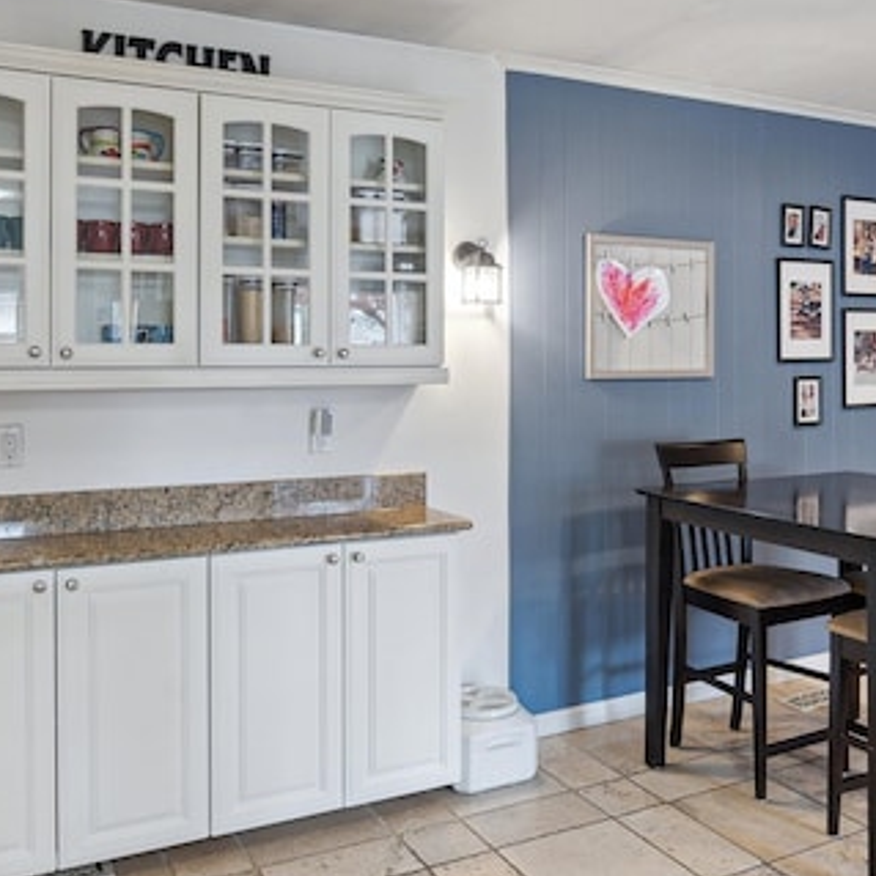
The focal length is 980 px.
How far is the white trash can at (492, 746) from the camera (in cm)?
319.9
